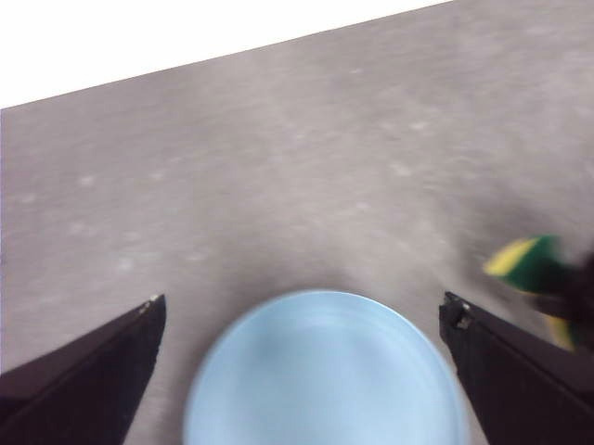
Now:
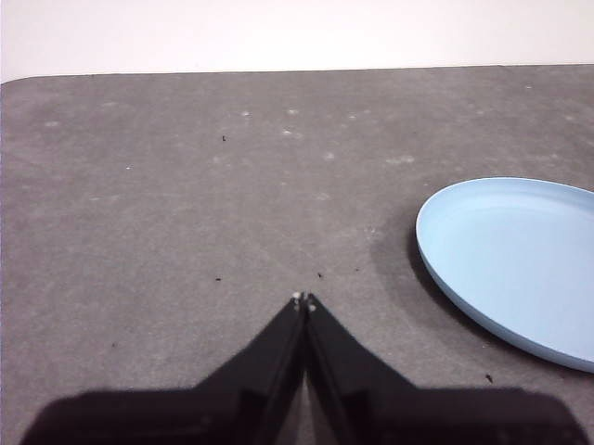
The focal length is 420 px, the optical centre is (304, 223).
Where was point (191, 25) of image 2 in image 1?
out of view
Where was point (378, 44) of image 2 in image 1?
[186, 36]
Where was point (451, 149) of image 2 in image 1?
[258, 218]
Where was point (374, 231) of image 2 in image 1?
[160, 396]
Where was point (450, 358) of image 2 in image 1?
out of view
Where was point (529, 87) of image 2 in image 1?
[357, 72]
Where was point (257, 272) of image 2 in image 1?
out of view
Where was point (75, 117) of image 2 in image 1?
out of view
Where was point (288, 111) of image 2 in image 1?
[81, 180]
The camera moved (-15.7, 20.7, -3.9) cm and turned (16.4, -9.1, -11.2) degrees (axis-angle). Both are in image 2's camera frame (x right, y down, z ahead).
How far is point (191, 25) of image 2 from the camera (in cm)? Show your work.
In image 1: out of view, so can't triangulate
Depth by eye: about 67.0 cm
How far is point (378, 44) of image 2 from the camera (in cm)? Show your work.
In image 1: (186, 36)
Lens distortion: small
With the camera's turn undone = (186, 36) rotated by (-16.4, 9.1, 11.2) degrees = (285, 158)
Disparity in y = 158 - 44 = 114 px
Pixels from centre = 158 - 223 = -65 px
Depth = (focal length * move down - pixels from centre * move ahead) / disparity = (420 * 20.7 - (-65) * (-3.9)) / 114 = (8694 - 253.5) / 114 = 8440.5 / 114 = 74.0 cm
